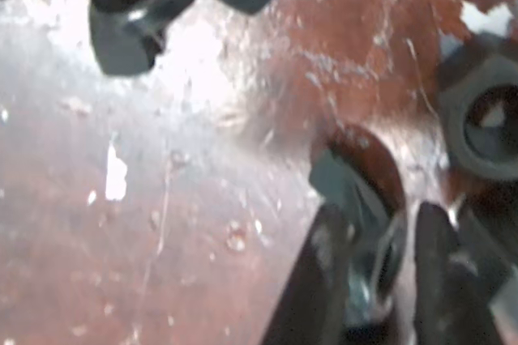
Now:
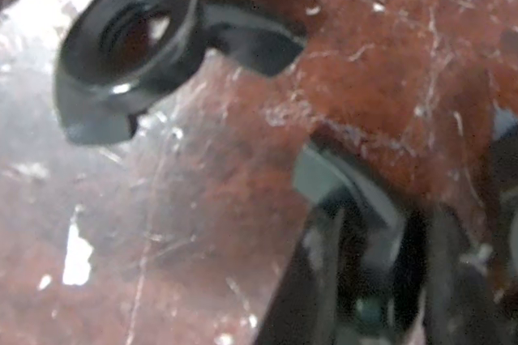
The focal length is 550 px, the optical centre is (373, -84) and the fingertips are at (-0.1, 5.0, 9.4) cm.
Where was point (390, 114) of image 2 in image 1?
[354, 44]
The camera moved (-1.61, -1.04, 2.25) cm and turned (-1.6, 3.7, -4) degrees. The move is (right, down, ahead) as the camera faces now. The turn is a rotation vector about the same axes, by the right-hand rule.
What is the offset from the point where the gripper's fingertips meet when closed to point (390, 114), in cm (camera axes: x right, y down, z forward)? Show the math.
Match in image 1: (354, 44)
Lens distortion: small
With the camera's turn undone = (354, 44) rotated by (1.6, -3.7, 4) degrees = (310, 26)
Parallax in y = 26 - 114 = -88 px
Pixels from centre = 26 - (-84) = 110 px
Depth = (focal length * move down - pixels from centre * move ahead) / parallax = (550 * (-1.04) - 110 * 2.25) / (-88) = (-572 - 247.5) / (-88) = -819.5 / (-88) = 9.3 cm
Right of the camera: about 0.3 cm
Down from the camera: about 3.1 cm
Offset = (right, down, depth) - fingertips = (0.3, 3.1, 9.3) - (-0.1, 5.0, 9.4) = (0.4, -1.9, -0.1) cm
If I closed now, would that point be between the fingertips? maybe
